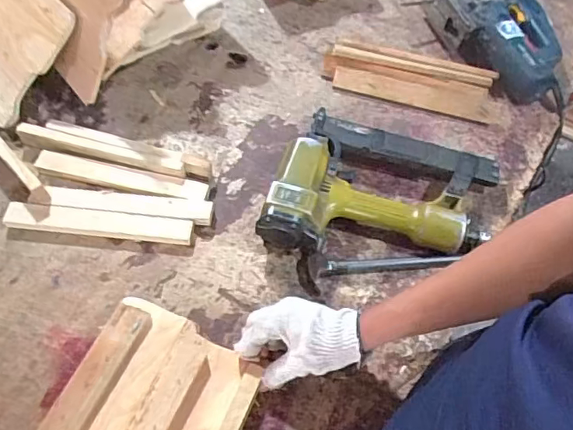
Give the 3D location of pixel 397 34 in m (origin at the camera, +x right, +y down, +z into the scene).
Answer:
(0.191, -0.309, 0.888)

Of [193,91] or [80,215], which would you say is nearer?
[80,215]

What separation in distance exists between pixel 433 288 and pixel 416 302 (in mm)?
22

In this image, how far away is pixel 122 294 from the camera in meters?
0.65

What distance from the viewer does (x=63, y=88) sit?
0.79 m

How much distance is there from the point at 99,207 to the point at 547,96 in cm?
67.1

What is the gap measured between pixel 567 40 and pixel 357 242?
52.9 centimetres

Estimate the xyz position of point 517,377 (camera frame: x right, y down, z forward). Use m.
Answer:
(0.154, 0.108, 0.338)

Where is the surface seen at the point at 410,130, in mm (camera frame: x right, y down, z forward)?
(188, -129, 785)

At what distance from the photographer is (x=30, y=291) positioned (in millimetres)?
643

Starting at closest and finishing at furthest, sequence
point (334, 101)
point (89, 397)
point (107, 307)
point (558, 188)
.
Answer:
point (89, 397) < point (107, 307) < point (334, 101) < point (558, 188)

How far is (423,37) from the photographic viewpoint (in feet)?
2.87

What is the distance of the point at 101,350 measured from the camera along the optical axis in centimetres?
58.2

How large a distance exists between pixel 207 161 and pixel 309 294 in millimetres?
233

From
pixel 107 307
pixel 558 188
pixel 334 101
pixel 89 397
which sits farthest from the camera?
pixel 558 188

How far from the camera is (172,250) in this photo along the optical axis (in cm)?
67.3

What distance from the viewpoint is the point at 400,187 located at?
0.73m

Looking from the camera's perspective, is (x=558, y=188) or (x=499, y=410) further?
(x=558, y=188)

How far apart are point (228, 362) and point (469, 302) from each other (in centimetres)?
27.3

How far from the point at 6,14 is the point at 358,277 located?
61.2 cm

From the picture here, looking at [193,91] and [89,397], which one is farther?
[193,91]

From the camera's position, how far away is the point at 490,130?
30.51 inches

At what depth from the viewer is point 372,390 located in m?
0.58
